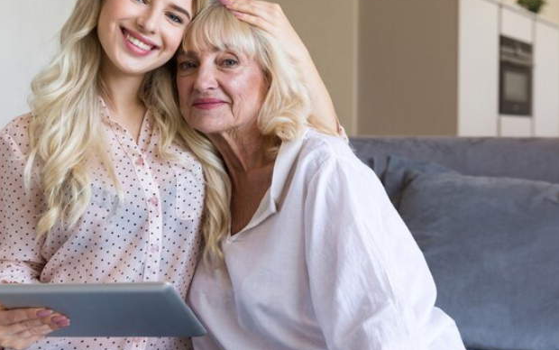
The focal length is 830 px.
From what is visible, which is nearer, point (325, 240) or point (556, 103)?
point (325, 240)

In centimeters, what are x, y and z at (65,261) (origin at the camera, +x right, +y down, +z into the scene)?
(-42, 17, 163)

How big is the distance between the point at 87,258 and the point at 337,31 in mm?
4513

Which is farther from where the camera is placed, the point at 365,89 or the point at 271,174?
the point at 365,89

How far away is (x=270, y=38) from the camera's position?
65.8 inches

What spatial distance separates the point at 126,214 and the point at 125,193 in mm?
42

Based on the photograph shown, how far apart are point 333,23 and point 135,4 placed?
14.2 feet

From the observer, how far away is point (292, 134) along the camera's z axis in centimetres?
154

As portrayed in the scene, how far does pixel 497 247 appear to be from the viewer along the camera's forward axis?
2034 mm

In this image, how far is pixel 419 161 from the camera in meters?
2.43

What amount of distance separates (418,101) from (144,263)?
442cm

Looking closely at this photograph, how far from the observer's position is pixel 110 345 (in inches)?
63.6

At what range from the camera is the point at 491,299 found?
199 cm

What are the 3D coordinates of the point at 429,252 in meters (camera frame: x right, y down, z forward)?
(0.37, 0.19, 2.08)

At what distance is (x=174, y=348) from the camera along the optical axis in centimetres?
170

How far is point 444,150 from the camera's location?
8.15 ft

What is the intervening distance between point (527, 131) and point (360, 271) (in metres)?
6.21

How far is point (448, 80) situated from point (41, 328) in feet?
15.3

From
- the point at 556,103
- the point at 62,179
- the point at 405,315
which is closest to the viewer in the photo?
the point at 405,315

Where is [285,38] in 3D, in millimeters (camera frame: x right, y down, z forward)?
(12, -282, 1715)

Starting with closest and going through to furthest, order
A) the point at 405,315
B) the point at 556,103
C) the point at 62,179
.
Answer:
the point at 405,315 → the point at 62,179 → the point at 556,103

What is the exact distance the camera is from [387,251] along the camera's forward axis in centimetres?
139

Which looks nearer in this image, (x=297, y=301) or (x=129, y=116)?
(x=297, y=301)
